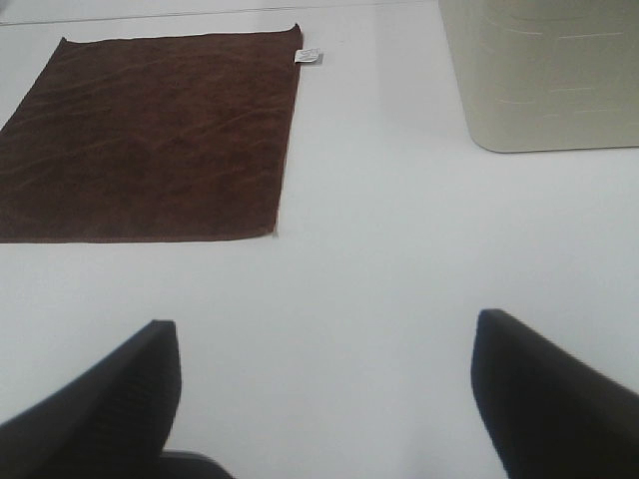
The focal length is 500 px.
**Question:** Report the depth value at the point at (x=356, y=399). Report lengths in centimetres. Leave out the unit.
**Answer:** 34.1

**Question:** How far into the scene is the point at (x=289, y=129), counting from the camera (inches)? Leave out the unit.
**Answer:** 20.5

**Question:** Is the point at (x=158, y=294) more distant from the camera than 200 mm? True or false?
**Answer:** true

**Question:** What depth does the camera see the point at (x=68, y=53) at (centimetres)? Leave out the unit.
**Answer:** 64.4

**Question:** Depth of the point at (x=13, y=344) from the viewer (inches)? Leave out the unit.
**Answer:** 15.4

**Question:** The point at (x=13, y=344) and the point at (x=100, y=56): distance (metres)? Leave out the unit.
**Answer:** 0.390

